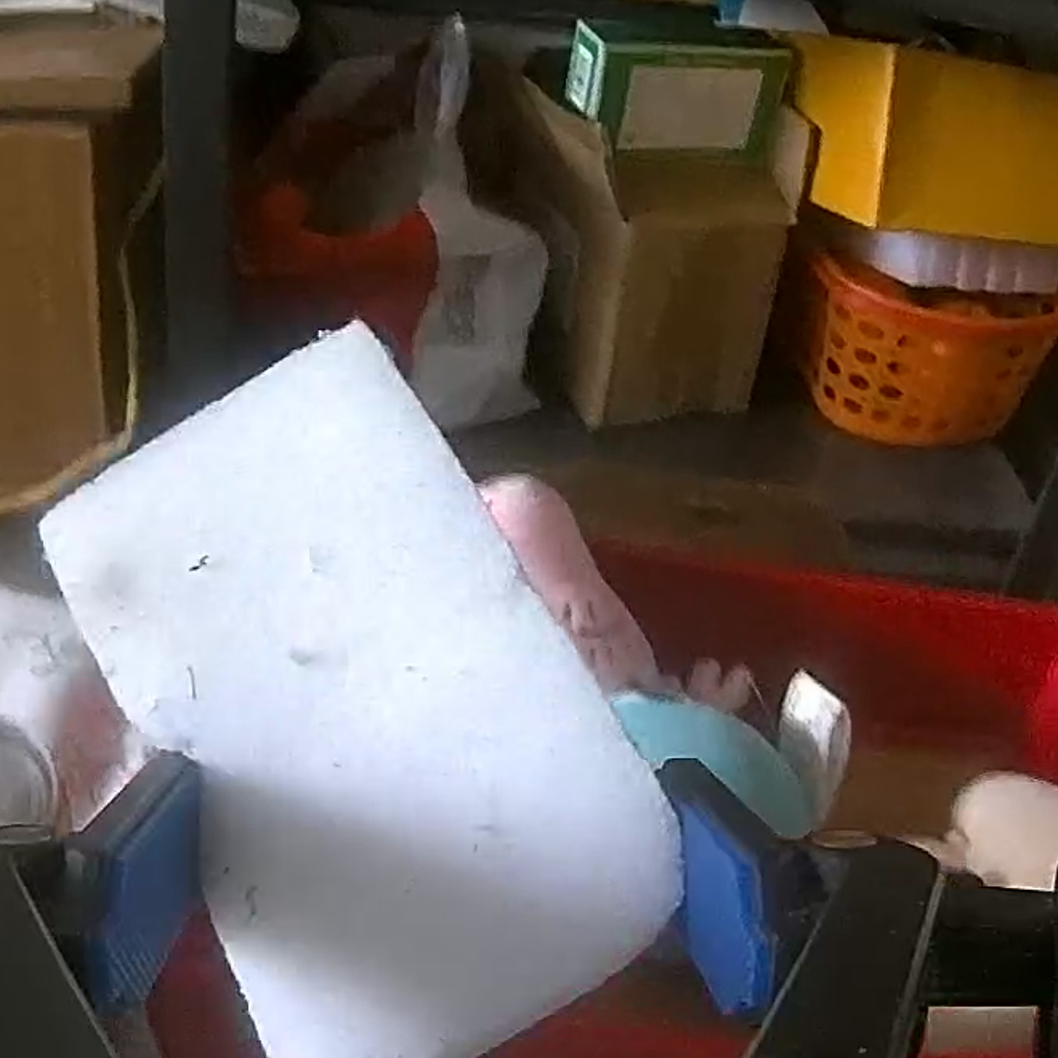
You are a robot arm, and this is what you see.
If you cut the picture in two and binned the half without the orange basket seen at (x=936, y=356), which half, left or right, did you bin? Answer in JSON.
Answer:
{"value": "left"}
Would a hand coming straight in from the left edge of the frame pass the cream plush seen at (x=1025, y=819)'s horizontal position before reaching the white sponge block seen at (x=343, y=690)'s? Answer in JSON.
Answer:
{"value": "no"}
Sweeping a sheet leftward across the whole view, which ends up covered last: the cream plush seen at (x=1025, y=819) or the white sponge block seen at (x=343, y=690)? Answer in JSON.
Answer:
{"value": "the white sponge block"}
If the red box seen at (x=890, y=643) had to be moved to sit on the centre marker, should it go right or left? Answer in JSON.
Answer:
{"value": "left"}
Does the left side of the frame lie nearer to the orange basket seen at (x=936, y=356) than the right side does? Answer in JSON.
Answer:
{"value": "no"}
